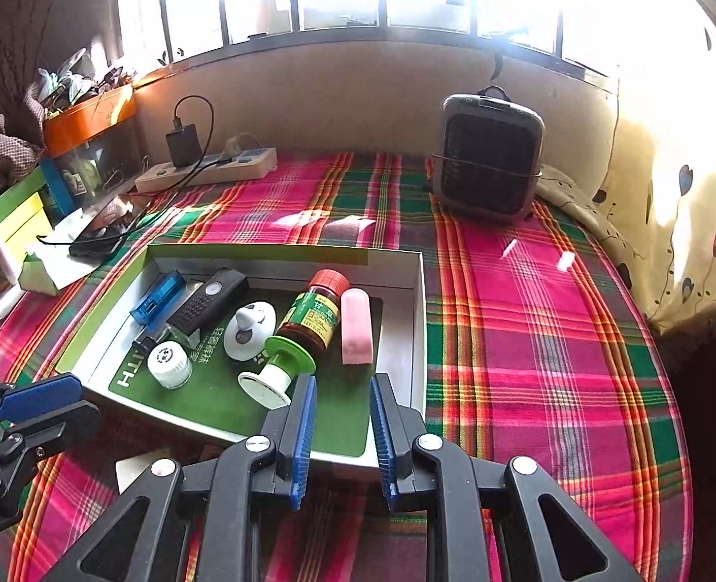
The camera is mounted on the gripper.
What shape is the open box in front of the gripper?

The open box is rectangular with low sides.

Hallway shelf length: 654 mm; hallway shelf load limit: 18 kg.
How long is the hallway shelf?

The hallway shelf is 654 mm long.

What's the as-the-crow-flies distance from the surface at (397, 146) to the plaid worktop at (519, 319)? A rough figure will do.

Around 0.37m, point to point.

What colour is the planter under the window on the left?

The planter is orange.

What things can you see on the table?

There is a shallow box holding a bottle and other small items, a power strip with a black adapter plugged in, and a dark appliance with a handle on top.

